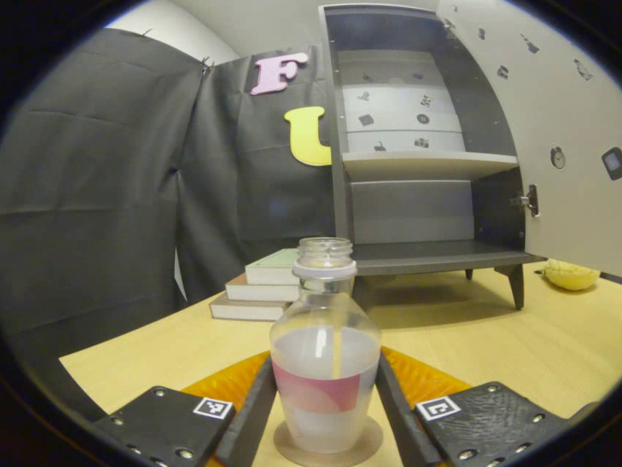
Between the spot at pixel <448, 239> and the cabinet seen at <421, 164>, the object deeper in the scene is the spot at pixel <448, 239>.
